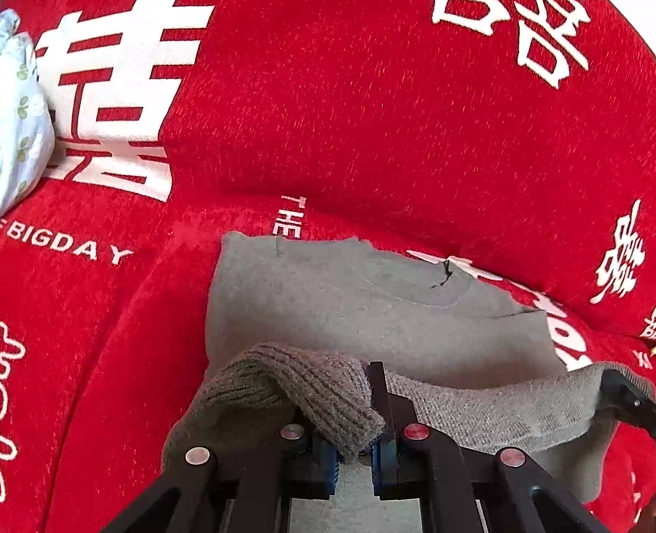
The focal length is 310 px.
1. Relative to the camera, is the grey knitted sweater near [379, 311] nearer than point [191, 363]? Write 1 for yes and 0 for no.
0
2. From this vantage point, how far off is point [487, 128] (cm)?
29.1 centimetres or so.
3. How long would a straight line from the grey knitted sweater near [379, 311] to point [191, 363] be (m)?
About 0.183 metres, straight-line.
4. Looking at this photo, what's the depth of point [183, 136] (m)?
The camera is 0.312 metres from point [183, 136].
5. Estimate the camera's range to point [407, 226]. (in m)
0.381 metres.
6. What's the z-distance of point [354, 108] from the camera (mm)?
Estimated at 292 millimetres.
